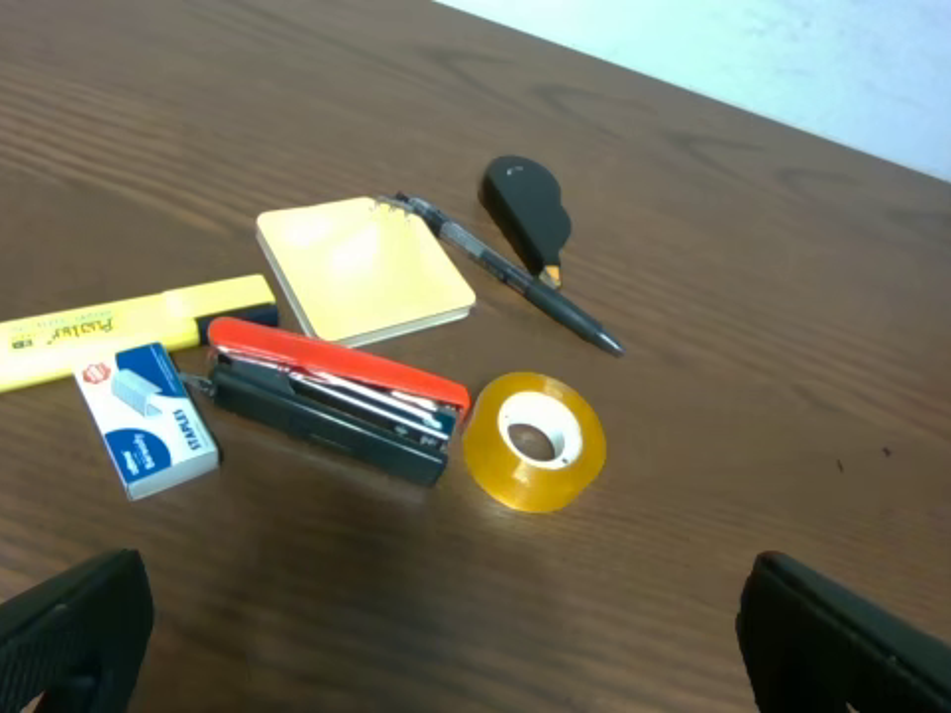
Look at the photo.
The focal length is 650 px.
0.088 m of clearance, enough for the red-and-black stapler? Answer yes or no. yes
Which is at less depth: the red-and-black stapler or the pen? red-and-black stapler
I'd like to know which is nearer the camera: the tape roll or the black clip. tape roll
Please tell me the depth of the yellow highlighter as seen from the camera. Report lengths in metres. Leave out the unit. 0.236
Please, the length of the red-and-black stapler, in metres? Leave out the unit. 0.095
